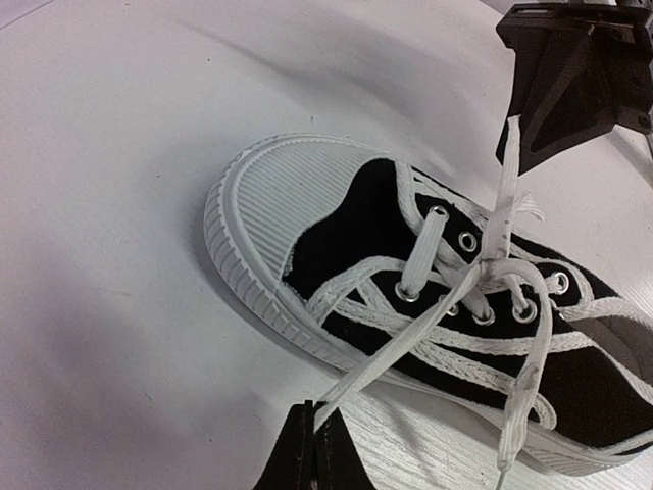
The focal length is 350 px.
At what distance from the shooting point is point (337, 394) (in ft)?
0.298

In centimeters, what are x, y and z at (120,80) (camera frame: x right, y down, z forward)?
(-13.1, -10.5, 18.9)

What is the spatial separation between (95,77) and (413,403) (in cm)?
27.1

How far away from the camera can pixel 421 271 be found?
4.37 inches

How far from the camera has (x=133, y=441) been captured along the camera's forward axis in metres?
0.105

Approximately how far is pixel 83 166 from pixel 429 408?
0.686ft

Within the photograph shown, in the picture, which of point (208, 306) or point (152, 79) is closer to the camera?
point (208, 306)

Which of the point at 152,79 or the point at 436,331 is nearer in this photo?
the point at 436,331

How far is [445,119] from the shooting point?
0.233m

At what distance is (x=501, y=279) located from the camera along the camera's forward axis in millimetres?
100

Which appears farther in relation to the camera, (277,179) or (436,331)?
(277,179)

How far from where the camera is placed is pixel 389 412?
132mm

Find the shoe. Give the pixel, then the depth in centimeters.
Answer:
(347, 225), 12.2 centimeters

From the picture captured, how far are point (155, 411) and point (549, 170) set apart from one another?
0.310m

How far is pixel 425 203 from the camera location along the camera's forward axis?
0.132 metres

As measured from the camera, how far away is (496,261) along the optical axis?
103 millimetres

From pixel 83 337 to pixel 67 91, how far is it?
166mm

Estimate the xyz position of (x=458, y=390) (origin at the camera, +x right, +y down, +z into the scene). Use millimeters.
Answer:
(45, 49, 99)
